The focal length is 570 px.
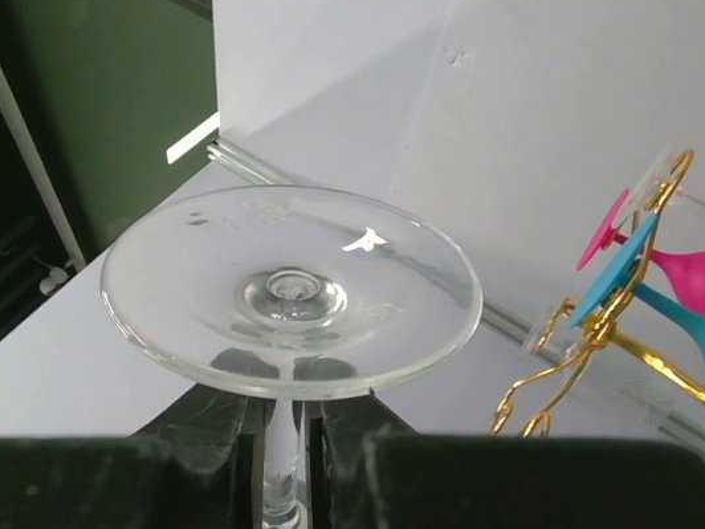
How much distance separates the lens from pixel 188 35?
0.999 metres

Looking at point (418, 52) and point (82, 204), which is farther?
point (82, 204)

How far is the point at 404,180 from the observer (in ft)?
2.644

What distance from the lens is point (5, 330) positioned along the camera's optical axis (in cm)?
188.4

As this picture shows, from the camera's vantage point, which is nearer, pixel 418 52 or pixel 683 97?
pixel 683 97

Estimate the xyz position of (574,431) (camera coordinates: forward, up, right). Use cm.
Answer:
(83.8, -23.8, 31.4)

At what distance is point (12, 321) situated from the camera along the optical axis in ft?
6.177

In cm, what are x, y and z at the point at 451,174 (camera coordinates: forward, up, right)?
(76.0, 11.6, 12.5)

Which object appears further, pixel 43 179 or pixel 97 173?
pixel 43 179

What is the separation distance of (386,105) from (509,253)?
26.2 centimetres

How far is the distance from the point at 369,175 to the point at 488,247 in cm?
19.5

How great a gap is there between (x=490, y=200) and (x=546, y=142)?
0.379 ft

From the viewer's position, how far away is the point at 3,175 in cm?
157.8

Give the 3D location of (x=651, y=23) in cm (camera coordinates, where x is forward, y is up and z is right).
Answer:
(53.8, 21.4, 26.4)

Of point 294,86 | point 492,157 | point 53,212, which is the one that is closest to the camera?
point 492,157

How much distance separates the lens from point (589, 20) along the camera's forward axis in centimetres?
55.8

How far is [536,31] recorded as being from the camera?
1.920 feet

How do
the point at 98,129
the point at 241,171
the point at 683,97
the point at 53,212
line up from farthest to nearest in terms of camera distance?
the point at 53,212 > the point at 98,129 > the point at 241,171 > the point at 683,97

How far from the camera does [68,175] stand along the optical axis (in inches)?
64.04

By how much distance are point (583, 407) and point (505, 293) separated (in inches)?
7.90

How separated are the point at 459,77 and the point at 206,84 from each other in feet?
1.869

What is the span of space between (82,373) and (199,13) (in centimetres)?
57.4

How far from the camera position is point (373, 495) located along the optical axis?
41 millimetres
